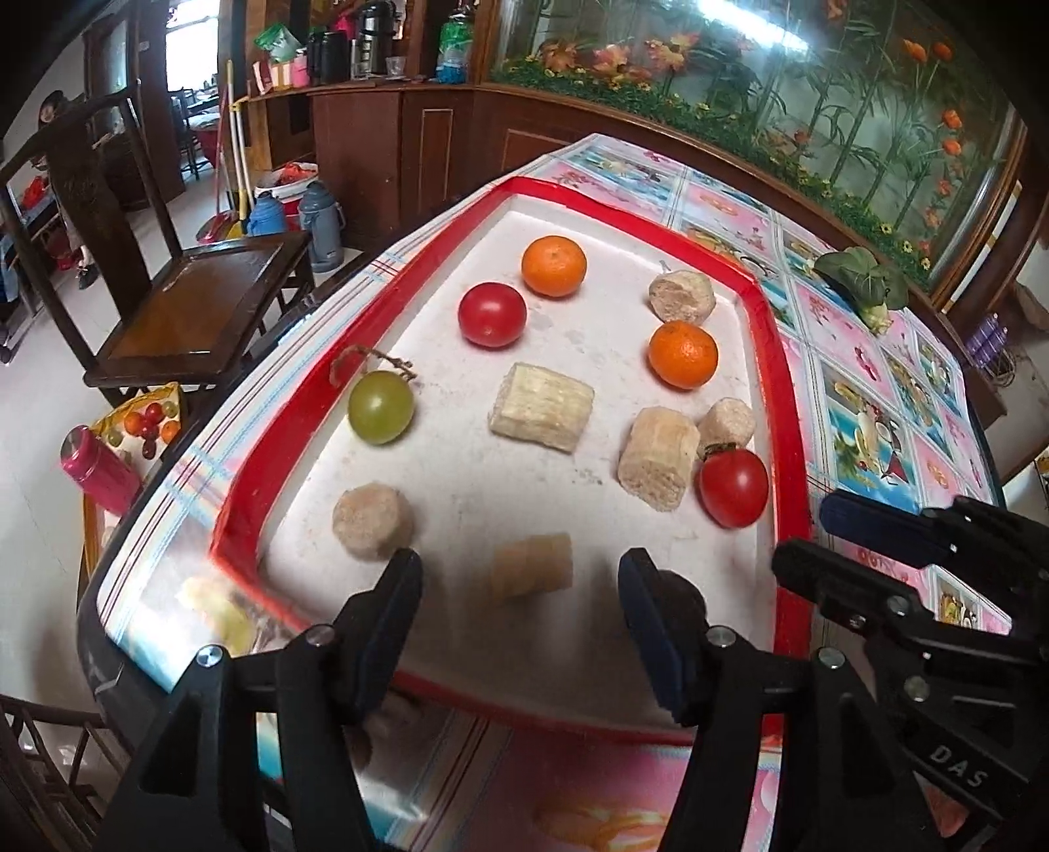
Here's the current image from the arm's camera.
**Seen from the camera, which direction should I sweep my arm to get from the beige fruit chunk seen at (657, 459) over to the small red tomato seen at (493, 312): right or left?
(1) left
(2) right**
(1)

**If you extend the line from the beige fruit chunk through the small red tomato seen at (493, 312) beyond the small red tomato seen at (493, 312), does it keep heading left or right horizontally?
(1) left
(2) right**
(1)

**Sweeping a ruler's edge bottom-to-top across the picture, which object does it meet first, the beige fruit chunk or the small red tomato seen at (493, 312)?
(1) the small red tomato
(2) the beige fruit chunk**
(2)

